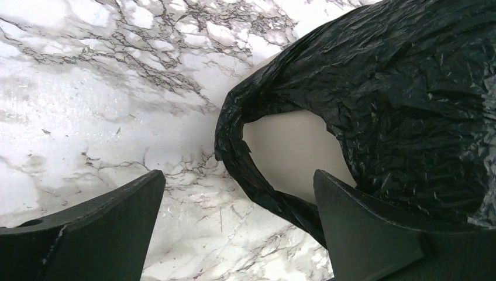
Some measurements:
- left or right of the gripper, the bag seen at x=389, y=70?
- The answer is right.
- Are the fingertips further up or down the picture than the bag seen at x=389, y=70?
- In the picture, the fingertips appear further down.
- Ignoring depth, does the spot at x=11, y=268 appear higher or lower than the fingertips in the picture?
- In the picture, the spot at x=11, y=268 appears lower than the fingertips.
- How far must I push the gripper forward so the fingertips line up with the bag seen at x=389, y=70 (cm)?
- Around 2.1 cm to go.
